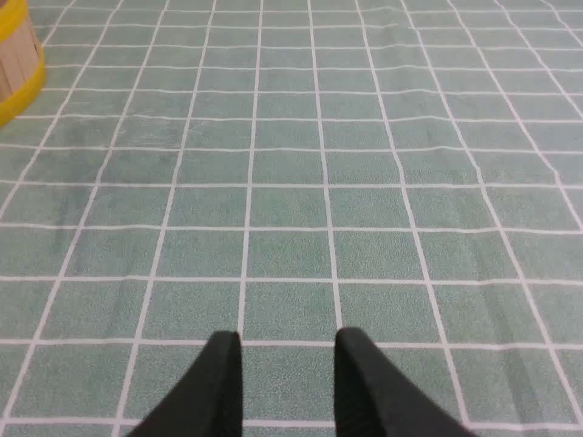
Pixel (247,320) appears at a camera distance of 26 cm.
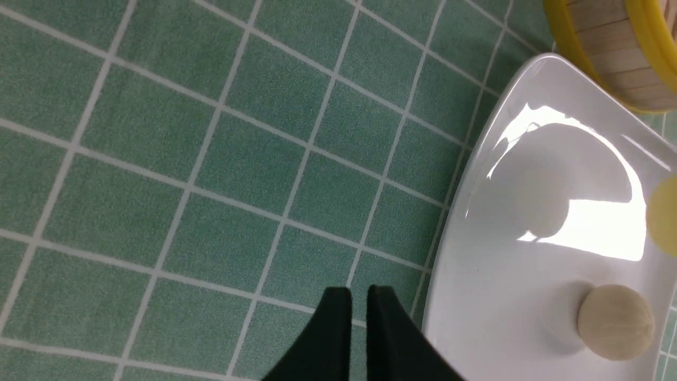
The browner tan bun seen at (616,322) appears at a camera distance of 32 cm.
